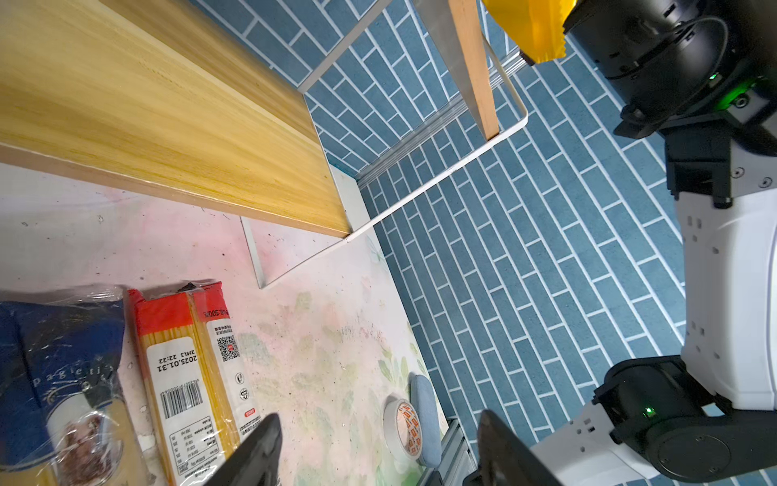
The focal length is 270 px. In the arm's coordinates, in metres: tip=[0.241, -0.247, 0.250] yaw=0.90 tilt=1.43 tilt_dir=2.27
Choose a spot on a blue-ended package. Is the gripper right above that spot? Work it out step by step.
Blue-ended package: at (68, 442)
Where the gripper would land: (235, 460)
Error right in the image: about -0.042 m
Error up in the image: about 0.019 m
Image right, in the arm's axes = (cos(yaw), sin(yaw)) = (cos(0.90), sin(0.90)) = (0.622, 0.783)
Image up, in the arm's axes = (-sin(yaw), cos(yaw)) = (-0.783, 0.622)
Move = error right * image right + error up * image up = -0.042 * (0.622, 0.783) + 0.019 * (-0.783, 0.622) = (-0.041, -0.021) m
Goal = tip + move = (0.241, -0.247) + (-0.041, -0.021) = (0.200, -0.268) m
Distance to move = sqrt((-0.041)^2 + (-0.021)^2) = 0.046 m
Lined up (within 0.02 m)? 0.046 >= 0.02, so no
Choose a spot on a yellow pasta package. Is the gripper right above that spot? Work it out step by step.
Yellow pasta package: at (200, 397)
Where the gripper would land: (235, 460)
Error right in the image: about 0.021 m (measured parallel to the ground, though from here the point appears left of the landing spot)
Error up in the image: about 0.069 m
Image right, in the arm's axes = (cos(yaw), sin(yaw)) = (cos(0.90), sin(0.90)) = (0.622, 0.783)
Image up, in the arm's axes = (-sin(yaw), cos(yaw)) = (-0.783, 0.622)
Move = error right * image right + error up * image up = 0.021 * (0.622, 0.783) + 0.069 * (-0.783, 0.622) = (-0.041, 0.059) m
Goal = tip + move = (0.241, -0.247) + (-0.041, 0.059) = (0.200, -0.188) m
Distance to move = sqrt((-0.041)^2 + 0.059^2) = 0.072 m
Lined up (within 0.02 m)? 0.072 >= 0.02, so no
